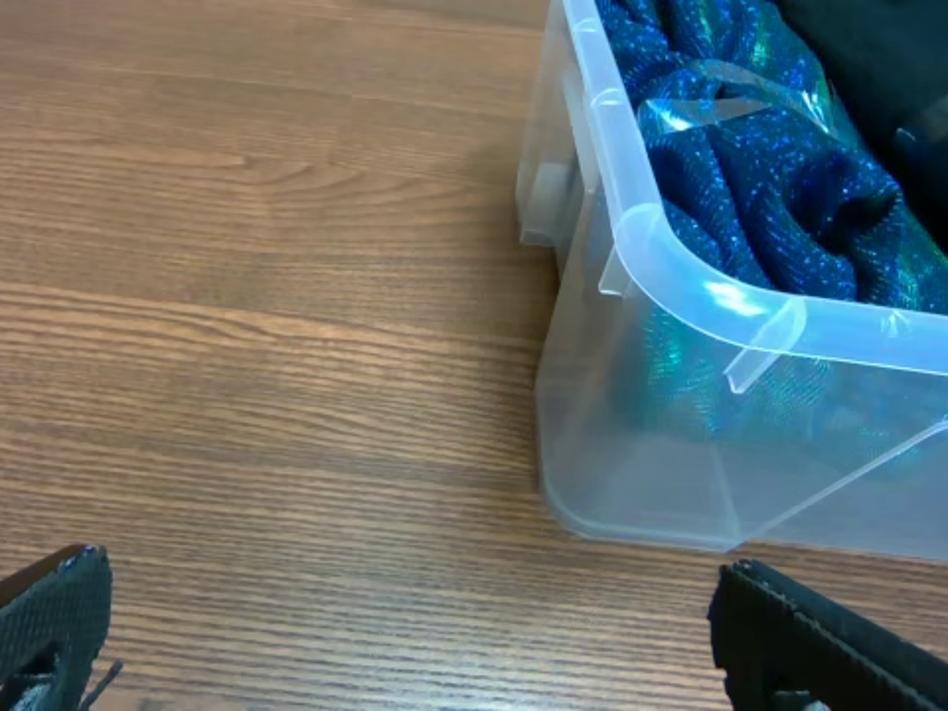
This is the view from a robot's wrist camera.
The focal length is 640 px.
Prompt: How close are the fingertips to the container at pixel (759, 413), distance-wise?
Response: 4.7in.

